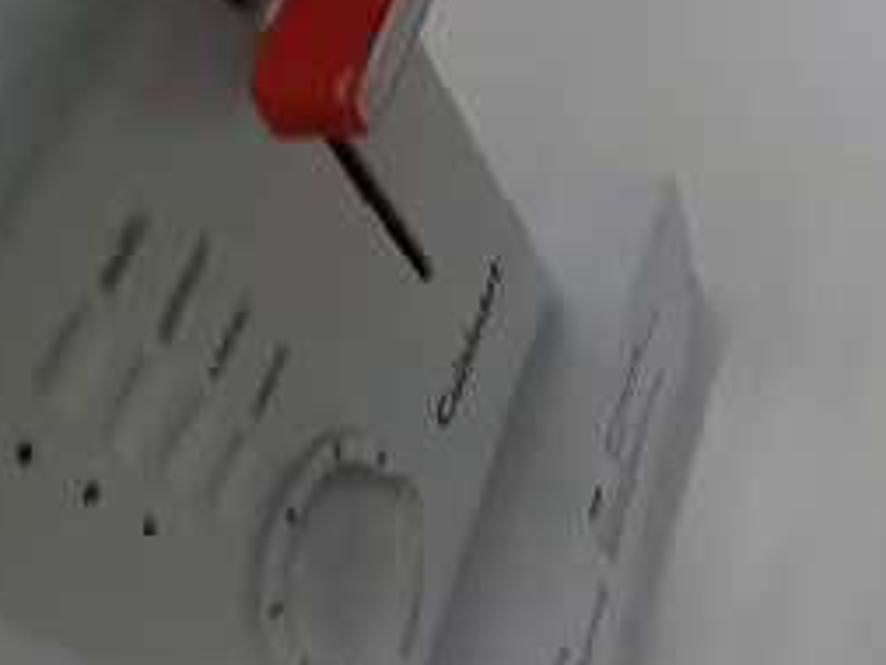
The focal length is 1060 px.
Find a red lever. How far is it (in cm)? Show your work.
Position in the image: (327, 47)
Edge pixels: (278, 18), (399, 75)
Apparent size = sqrt((399 - 278)**2 + (75 - 18)**2) = 134 px
True size ~ 2.2 cm
Distance from the camera = focal length * true size / apparent size = 1060 * 2.2 / 134 = 17.4 cm
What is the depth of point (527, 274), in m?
0.285
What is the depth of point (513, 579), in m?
0.268
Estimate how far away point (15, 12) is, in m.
0.144
